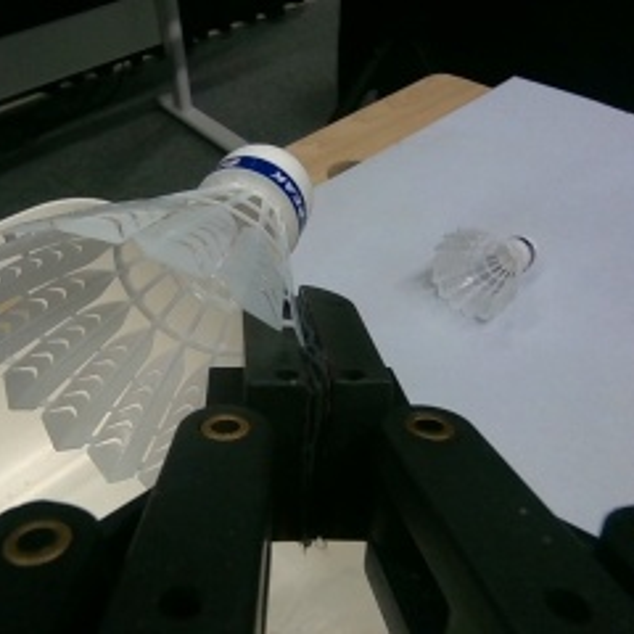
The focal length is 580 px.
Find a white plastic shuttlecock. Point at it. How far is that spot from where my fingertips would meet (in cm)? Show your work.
Where the fingertips would meet: pixel (289, 356), depth: about 11.4 cm
White plastic shuttlecock: pixel (484, 260), depth: about 40.0 cm
Ahead = object depth - fingertip depth = 40.0 - 11.4 = 28.6 cm
Right of the fingertips: about 16.1 cm
Down from the fingertips: about -4.8 cm
Straight-line distance = sqrt(ahead^2 + right^2 + down^2) = sqrt(28.6^2 + 16.1^2 + (-4.8)^2) = 33.2 cm
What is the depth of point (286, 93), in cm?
206.8
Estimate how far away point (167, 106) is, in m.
1.98
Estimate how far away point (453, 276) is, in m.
0.41
